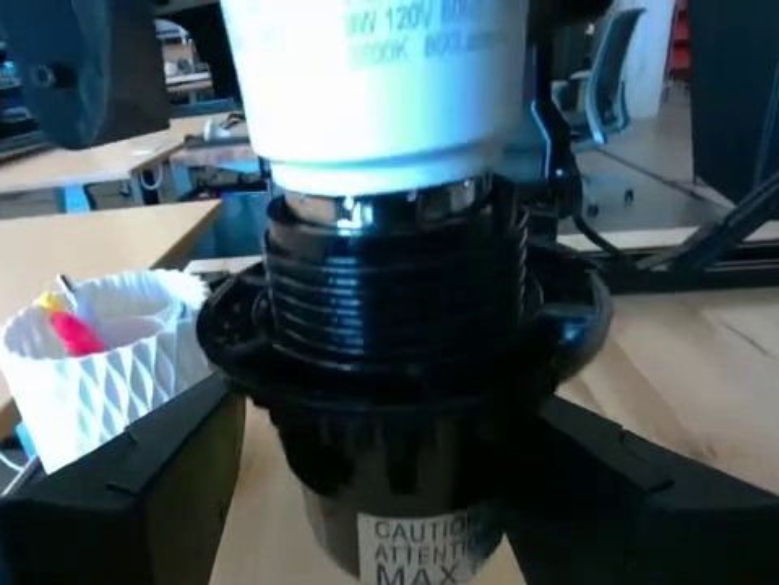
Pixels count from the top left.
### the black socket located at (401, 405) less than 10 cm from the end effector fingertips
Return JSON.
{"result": true}

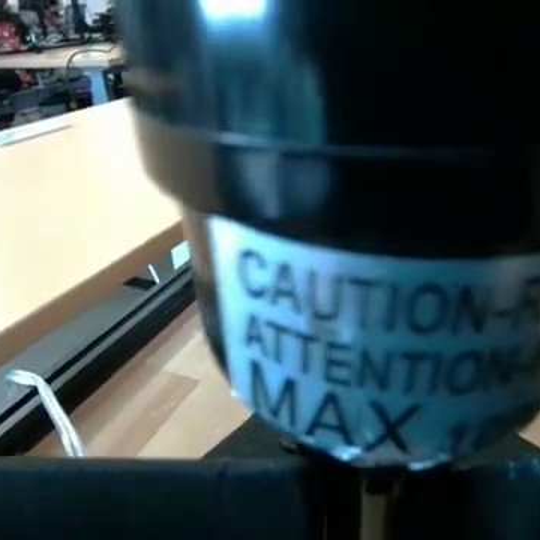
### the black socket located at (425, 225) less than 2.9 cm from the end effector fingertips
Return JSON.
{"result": false}

